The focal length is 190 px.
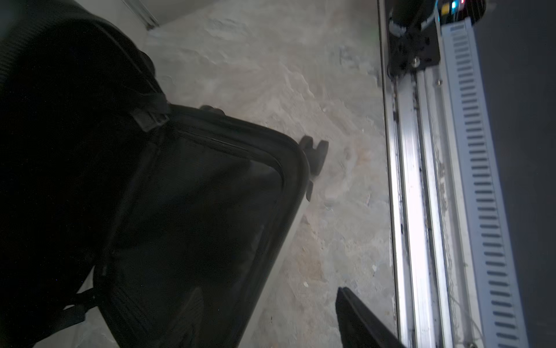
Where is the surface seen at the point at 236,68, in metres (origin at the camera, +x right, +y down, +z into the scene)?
(-0.090, -0.257, 0.483)

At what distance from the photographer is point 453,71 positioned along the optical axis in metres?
0.325

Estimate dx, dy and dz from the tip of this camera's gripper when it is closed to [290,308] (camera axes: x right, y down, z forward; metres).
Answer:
(0.030, 0.153, 0.229)

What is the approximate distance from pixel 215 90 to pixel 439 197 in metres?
0.501

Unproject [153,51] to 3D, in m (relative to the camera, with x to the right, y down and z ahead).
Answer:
(-0.373, -0.373, 0.610)

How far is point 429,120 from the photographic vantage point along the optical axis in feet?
1.054

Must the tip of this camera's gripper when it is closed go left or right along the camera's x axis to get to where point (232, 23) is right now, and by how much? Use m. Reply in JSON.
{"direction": "left", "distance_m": 0.108}

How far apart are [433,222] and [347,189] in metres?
0.128

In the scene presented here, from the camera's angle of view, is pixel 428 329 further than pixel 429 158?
No

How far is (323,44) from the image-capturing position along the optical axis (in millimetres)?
419

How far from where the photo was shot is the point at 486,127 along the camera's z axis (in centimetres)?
29.2

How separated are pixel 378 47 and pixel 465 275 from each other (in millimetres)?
384

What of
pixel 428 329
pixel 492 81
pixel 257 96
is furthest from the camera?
pixel 257 96

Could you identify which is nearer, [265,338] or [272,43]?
[265,338]

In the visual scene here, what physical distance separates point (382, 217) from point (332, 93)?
239 millimetres

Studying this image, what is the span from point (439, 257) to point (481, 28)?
1.182 feet

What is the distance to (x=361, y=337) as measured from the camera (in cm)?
6.9

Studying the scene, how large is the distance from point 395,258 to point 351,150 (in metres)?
0.176

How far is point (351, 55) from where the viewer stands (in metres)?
0.394

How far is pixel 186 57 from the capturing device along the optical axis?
553 mm

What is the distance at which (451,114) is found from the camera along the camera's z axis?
1.025 ft

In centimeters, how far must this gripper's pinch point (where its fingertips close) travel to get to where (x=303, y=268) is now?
26.2

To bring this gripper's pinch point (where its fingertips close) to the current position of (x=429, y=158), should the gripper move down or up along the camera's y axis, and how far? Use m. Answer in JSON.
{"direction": "up", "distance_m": 0.081}

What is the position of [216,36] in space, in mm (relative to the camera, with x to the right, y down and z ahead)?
(-153, -362, 532)

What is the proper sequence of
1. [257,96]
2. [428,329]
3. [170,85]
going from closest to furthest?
1. [428,329]
2. [257,96]
3. [170,85]

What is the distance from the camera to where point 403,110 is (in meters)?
0.339

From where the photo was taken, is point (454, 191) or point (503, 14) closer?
point (454, 191)
